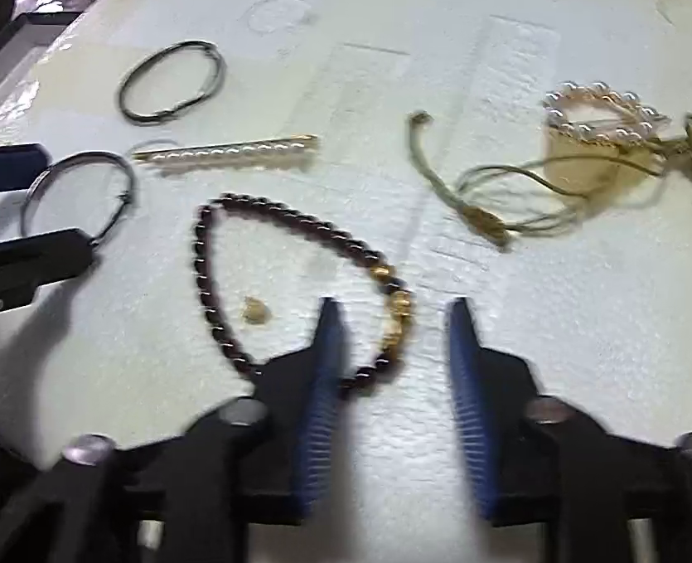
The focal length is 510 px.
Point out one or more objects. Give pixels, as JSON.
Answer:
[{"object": "bead bracelet", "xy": [215, 278]}]

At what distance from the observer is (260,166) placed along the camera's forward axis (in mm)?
159

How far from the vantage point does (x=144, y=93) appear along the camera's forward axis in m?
0.186

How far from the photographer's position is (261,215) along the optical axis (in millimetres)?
150

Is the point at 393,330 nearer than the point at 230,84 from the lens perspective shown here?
Yes

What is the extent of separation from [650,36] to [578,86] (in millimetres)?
57

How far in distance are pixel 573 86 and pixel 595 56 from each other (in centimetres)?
2.4

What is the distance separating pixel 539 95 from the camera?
159mm

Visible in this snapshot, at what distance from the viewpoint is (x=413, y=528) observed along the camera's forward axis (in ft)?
0.351

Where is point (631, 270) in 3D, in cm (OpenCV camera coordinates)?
(7.8, -0.1, 12.6)

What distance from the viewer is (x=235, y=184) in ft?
0.515

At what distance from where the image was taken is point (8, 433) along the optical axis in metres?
0.129

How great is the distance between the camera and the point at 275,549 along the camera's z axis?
0.109 metres

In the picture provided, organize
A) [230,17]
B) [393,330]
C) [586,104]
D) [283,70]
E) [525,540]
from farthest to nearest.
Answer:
[230,17], [283,70], [586,104], [393,330], [525,540]

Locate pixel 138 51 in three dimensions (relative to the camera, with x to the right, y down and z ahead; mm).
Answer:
(-97, -100, 201)

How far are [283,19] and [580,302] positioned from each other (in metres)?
0.164

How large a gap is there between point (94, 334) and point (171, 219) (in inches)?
1.73

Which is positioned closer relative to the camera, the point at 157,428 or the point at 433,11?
the point at 157,428
